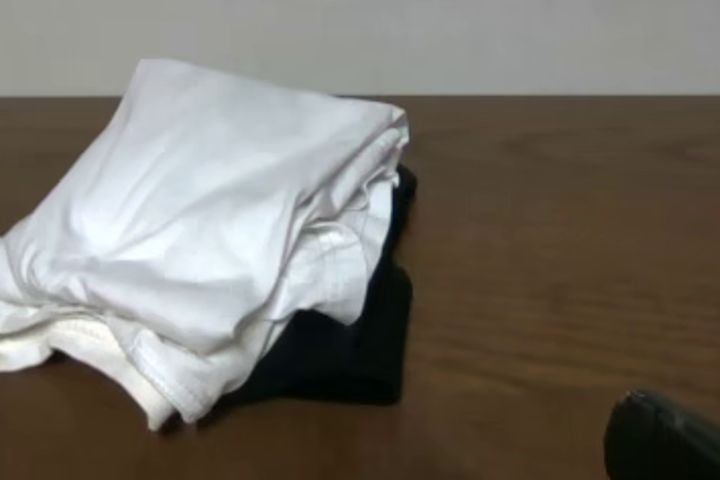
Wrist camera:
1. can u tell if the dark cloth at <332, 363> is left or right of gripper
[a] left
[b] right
b
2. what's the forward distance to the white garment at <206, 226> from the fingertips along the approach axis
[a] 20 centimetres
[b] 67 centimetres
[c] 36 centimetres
a
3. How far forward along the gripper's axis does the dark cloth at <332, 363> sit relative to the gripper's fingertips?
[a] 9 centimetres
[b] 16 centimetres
b
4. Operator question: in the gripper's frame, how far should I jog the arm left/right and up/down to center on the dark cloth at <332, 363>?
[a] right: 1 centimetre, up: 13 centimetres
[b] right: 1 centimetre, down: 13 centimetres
b
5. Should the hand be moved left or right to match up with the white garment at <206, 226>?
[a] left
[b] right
a
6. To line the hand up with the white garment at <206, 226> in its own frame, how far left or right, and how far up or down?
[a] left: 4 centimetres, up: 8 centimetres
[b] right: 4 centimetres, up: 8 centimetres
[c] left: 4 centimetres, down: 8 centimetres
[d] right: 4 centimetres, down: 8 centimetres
c
